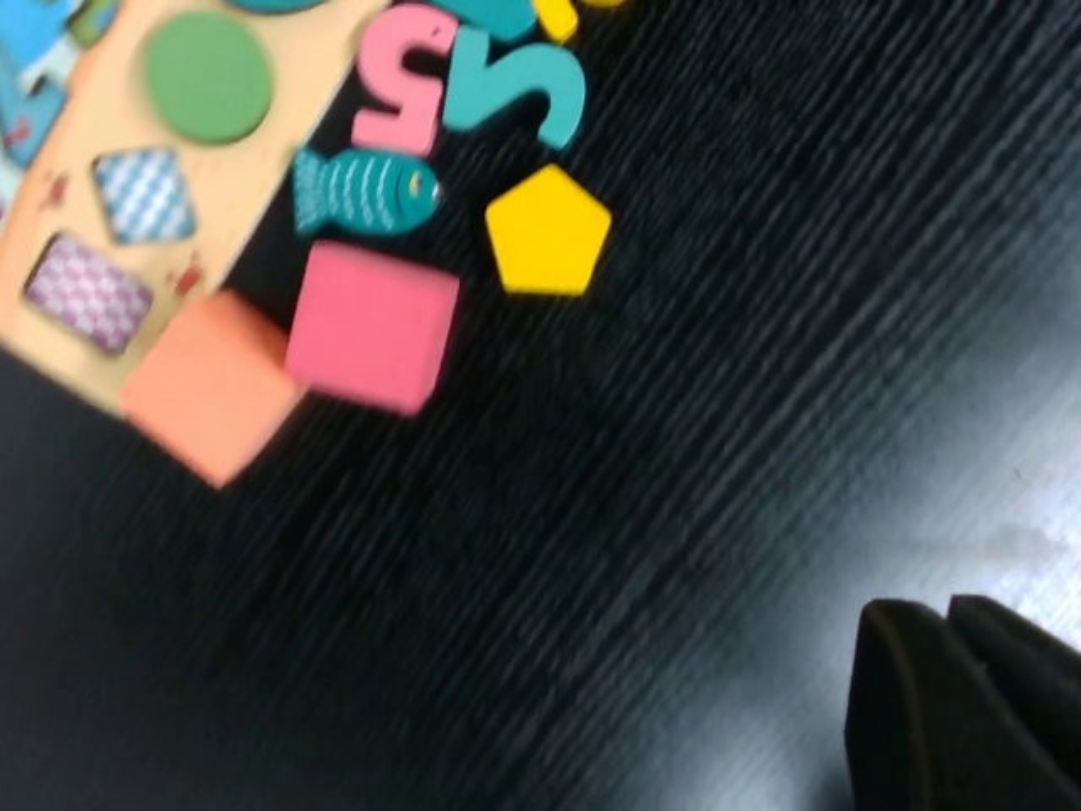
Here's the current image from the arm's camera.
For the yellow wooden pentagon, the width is 0.032 m.
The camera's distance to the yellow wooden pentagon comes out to 0.273 m.
